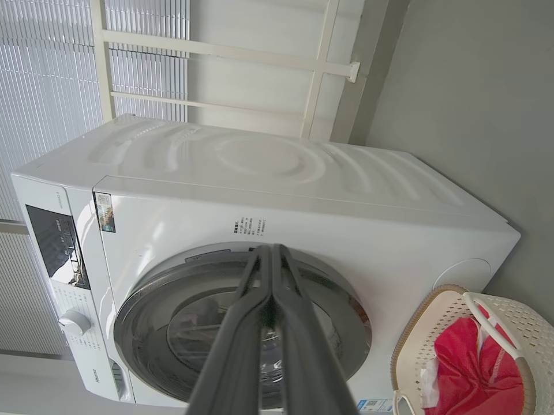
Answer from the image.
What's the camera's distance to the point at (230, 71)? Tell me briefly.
1102 mm or so.
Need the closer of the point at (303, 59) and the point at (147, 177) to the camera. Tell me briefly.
The point at (147, 177) is closer.
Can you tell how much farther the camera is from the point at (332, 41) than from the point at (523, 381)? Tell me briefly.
820 mm.
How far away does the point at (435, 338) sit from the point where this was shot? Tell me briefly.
541 mm, roughly.
